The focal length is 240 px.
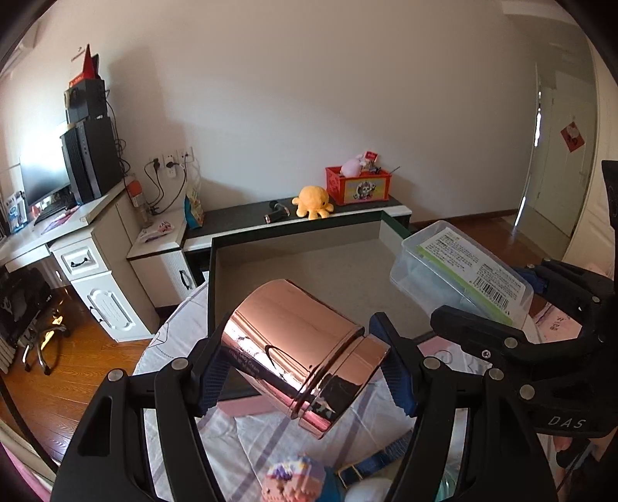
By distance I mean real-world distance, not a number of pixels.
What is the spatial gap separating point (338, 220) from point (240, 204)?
1066 mm

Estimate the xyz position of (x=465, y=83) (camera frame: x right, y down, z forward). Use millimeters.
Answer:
(1286, -1353, 1176)

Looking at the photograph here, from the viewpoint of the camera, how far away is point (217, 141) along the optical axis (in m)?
1.094

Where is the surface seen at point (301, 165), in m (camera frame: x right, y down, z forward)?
(-0.012, -0.509, 1.302)

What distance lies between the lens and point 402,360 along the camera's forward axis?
0.265 ft

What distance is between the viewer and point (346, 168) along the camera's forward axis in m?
1.238

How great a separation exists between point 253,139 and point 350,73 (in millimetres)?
687

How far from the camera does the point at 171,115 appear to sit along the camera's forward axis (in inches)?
36.73

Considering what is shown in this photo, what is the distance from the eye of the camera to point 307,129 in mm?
1194

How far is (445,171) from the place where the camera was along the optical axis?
62.46 inches

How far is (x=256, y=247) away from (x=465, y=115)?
2.028 meters

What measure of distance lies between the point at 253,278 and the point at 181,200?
108.4 centimetres

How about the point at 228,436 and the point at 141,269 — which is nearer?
the point at 228,436

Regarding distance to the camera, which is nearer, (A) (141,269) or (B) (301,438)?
(B) (301,438)

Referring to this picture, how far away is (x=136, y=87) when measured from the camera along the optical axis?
0.766m

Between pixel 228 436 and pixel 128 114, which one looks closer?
pixel 228 436

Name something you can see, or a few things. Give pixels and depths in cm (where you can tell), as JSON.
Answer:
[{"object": "low dark cabinet", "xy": [348, 212]}, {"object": "striped bedsheet", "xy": [247, 436], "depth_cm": 17.1}, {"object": "large open box", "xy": [294, 267], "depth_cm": 36.6}, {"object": "red crate", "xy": [359, 185], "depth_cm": 123.2}, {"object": "computer", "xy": [89, 162]}, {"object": "yellow plush octopus", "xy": [313, 201], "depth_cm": 112.0}]

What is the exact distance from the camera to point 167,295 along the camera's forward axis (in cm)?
108.4
